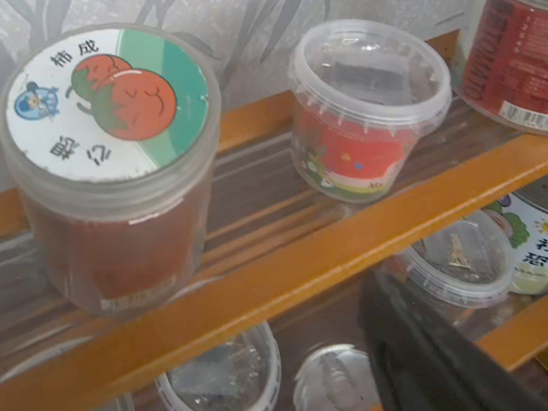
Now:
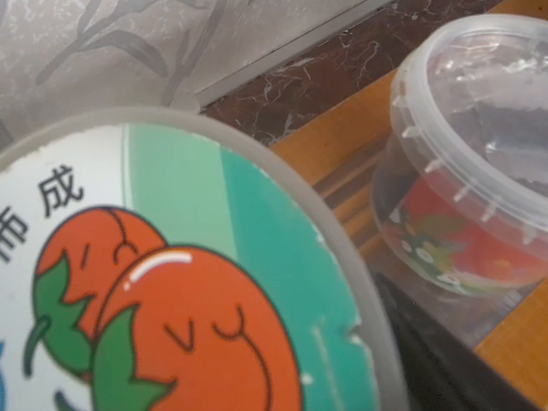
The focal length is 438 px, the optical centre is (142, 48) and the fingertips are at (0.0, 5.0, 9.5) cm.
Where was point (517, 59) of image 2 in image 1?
[367, 45]
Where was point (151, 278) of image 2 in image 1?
[122, 76]
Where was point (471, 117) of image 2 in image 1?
[328, 69]
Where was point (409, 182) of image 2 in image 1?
[298, 112]
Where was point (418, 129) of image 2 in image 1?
[296, 71]
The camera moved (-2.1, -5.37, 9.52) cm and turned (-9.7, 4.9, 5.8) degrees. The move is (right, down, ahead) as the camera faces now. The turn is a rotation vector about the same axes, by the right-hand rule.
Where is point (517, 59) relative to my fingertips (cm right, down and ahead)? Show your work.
In image 1: (367, 45)
Lens distortion: small
Without the rotation = (367, 45) rotated by (9.7, -4.9, -5.8) degrees = (320, -49)
Parallax in x = 320 - 517 = -197 px
Pixels from centre = 320 - 142 = 178 px
Depth = (focal length * move right - pixels from centre * move ahead) / parallax = (438 * (-2.1) - 178 * 9.52) / (-197) = (-919.8 - 1694.56) / (-197) = -2614.36 / (-197) = 13.3 cm
Right of the camera = (x - centre x) * depth / focal length = (517 - 142) * 13.3 / 438 = 11.4 cm
Down from the camera = (y - centre y) * depth / focal length = (59 - 48) * 13.3 / 438 = 0.3 cm
From the fingertips = (right, down, depth) - fingertips = (11.4, 0.3, 13.3) - (0.0, 5.0, 9.5) = (11.4, -4.7, 3.8) cm
Between the fingers? no
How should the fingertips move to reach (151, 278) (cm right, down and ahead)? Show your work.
In image 1: (122, 76)
Lens distortion: small
Without the rotation = (122, 76) rotated by (9.7, -4.9, -5.8) degrees = (83, 5)
Parallax in y = 5 - 278 = -273 px
Pixels from centre = 5 - 48 = -43 px
Depth = (focal length * move down - pixels from centre * move ahead) / parallax = (438 * (-5.37) - (-43) * 9.52) / (-273) = (-2352.06 - (-409.36)) / (-273) = -1942.7 / (-273) = 7.1 cm
Right of the camera: about 0.1 cm
Down from the camera: about 3.5 cm
From the fingertips = (right, down, depth) - fingertips = (0.1, 3.5, 7.1) - (0.0, 5.0, 9.5) = (0.1, -1.5, -2.4) cm
Between the fingers? no
